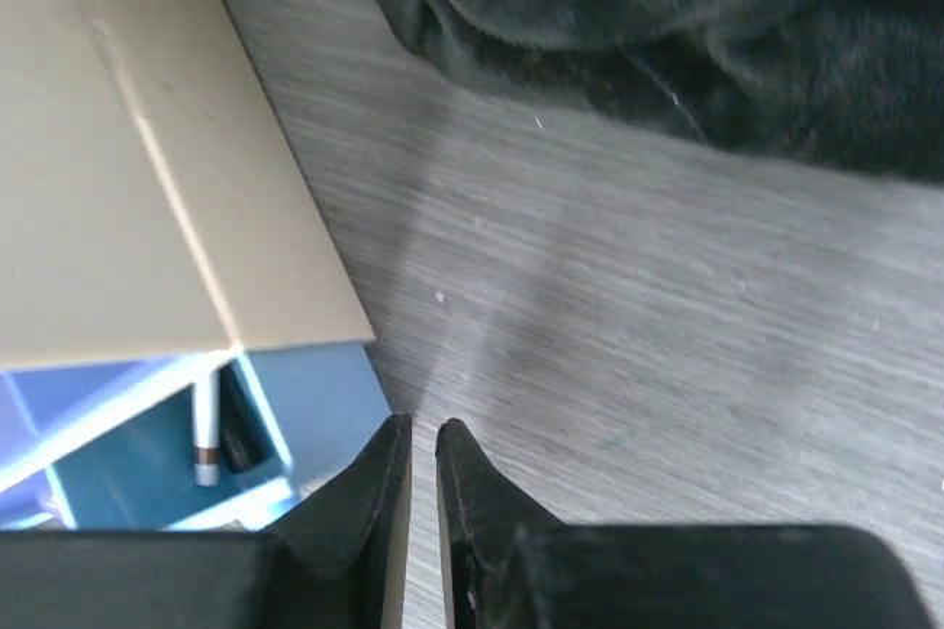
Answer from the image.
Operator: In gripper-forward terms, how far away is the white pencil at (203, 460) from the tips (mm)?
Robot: Roughly 23 mm
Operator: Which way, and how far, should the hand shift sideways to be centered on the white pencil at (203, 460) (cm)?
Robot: Left by 7.2 cm
